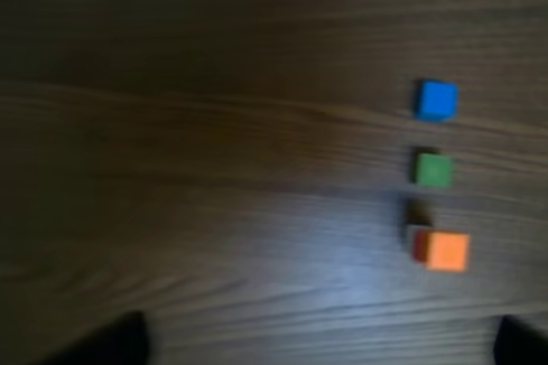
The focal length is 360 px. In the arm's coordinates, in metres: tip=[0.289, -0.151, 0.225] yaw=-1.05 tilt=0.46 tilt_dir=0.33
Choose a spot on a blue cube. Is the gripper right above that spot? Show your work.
Blue cube: pixel (438, 93)
Where the gripper would land: (310, 236)
Gap right in the picture ≈ 0.106 m
Gap up in the picture ≈ 0.124 m
Picture right, in the arm's axes = (cos(yaw), sin(yaw)) = (cos(-1.05), sin(-1.05)) = (0.498, -0.867)
Picture up, in the arm's axes = (-sin(yaw), cos(yaw)) = (0.867, 0.498)
Move = gap right × picture right + gap up × picture up = 0.106 × (0.498, -0.867) + 0.124 × (0.867, 0.498) = (0.160, -0.030) m
New position = tip + move = (0.289, -0.151) + (0.160, -0.030) = (0.449, -0.181) m
Distance to move = √(0.160² + (-0.030)²) = 0.163 m
Lined up (within 0.02 m)? 0.163 ≥ 0.02, so no
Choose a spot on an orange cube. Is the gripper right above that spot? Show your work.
Orange cube: pixel (448, 245)
Where the gripper would land: (310, 236)
Gap right in the picture ≈ 0.097 m
Gap up in the picture ≈ 0.002 m
Picture right, in the arm's axes = (cos(yaw), sin(yaw)) = (cos(-1.05), sin(-1.05)) = (0.498, -0.867)
Picture up, in the arm's axes = (-sin(yaw), cos(yaw)) = (0.867, 0.498)
Move = gap right × picture right + gap up × picture up = 0.097 × (0.498, -0.867) + 0.002 × (0.867, 0.498) = (0.050, -0.083) m
New position = tip + move = (0.289, -0.151) + (0.050, -0.083) = (0.339, -0.234) m
Distance to move = √(0.050² + (-0.083)²) = 0.097 m
Lined up (within 0.02 m)? 0.097 ≥ 0.02, so no
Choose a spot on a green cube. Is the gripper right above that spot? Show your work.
Green cube: pixel (433, 172)
Where the gripper would land: (310, 236)
Gap right in the picture ≈ 0.102 m
Gap up in the picture ≈ 0.057 m
Picture right, in the arm's axes = (cos(yaw), sin(yaw)) = (cos(-1.05), sin(-1.05)) = (0.498, -0.867)
Picture up, in the arm's axes = (-sin(yaw), cos(yaw)) = (0.867, 0.498)
Move = gap right × picture right + gap up × picture up = 0.102 × (0.498, -0.867) + 0.057 × (0.867, 0.498) = (0.100, -0.060) m
New position = tip + move = (0.289, -0.151) + (0.100, -0.060) = (0.389, -0.211) m
Distance to move = √(0.100² + (-0.060)²) = 0.117 m
Lined up (within 0.02 m)? 0.117 ≥ 0.02, so no
